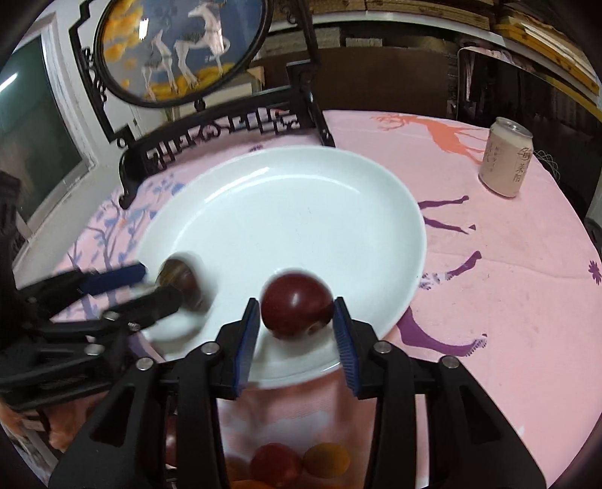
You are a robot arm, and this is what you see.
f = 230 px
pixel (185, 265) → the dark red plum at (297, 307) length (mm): 87
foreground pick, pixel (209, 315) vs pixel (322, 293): pixel (322, 293)
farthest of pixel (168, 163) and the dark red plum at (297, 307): pixel (168, 163)
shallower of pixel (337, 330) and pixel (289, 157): pixel (337, 330)
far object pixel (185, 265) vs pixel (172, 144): pixel (172, 144)
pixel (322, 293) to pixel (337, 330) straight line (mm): 22
